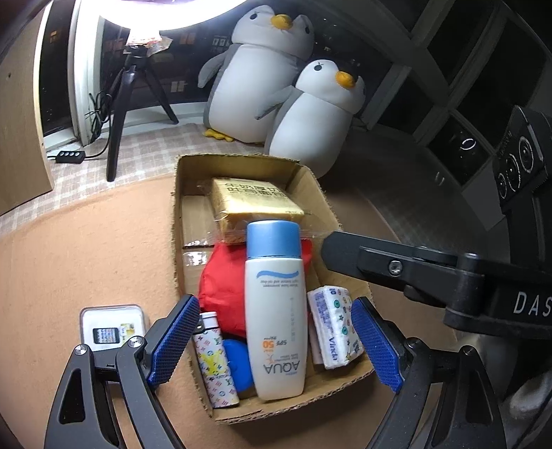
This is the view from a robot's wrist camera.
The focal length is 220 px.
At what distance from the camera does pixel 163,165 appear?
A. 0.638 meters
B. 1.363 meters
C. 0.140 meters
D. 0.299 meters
D. 0.299 meters
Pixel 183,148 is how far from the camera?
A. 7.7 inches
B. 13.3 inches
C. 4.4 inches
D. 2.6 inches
B. 13.3 inches
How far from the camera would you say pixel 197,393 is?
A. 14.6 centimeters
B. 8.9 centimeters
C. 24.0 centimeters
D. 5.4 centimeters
A. 14.6 centimeters
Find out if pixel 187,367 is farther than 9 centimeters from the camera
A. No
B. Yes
B. Yes
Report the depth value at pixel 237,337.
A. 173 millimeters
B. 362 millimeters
A. 173 millimeters
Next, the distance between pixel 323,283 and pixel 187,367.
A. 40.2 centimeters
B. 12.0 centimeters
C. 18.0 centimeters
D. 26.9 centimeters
C. 18.0 centimeters
